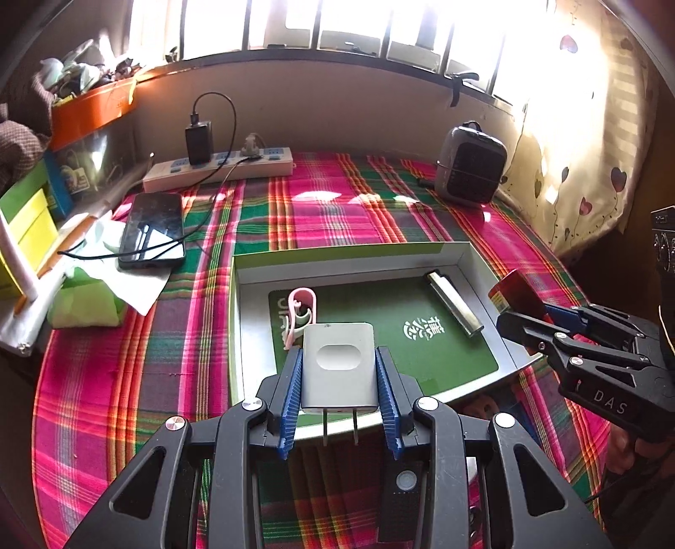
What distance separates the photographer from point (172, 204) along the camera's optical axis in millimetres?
285

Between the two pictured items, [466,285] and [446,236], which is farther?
[446,236]

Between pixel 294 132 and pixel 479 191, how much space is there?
0.378m

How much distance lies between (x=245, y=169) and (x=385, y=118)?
320mm

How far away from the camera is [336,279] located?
0.239m

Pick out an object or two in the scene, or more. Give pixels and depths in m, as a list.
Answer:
- small grey heater [471, 164]: 0.343 m
- pink clip [301, 310]: 0.203 m
- phone [154, 230]: 0.235 m
- silver lighter [454, 303]: 0.227 m
- shallow box [363, 253]: 0.232 m
- white plug-in charger [338, 365]: 0.104 m

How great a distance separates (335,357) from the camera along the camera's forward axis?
0.348ft

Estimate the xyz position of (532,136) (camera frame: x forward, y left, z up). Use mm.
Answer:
(433, -496, 380)

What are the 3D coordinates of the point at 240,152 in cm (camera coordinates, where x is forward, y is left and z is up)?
(38.0, 16.5, 23.0)

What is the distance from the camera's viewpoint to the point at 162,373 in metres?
0.159

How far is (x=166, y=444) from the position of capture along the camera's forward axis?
5.2cm

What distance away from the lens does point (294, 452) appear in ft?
0.462

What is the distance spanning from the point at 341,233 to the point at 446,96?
453 millimetres

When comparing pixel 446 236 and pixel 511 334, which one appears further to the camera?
pixel 446 236

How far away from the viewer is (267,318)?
0.204 metres

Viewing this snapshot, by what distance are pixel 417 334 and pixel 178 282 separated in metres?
0.226

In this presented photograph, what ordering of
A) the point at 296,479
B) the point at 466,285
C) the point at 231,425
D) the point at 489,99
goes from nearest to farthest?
1. the point at 231,425
2. the point at 296,479
3. the point at 466,285
4. the point at 489,99

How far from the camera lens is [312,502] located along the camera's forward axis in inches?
4.71
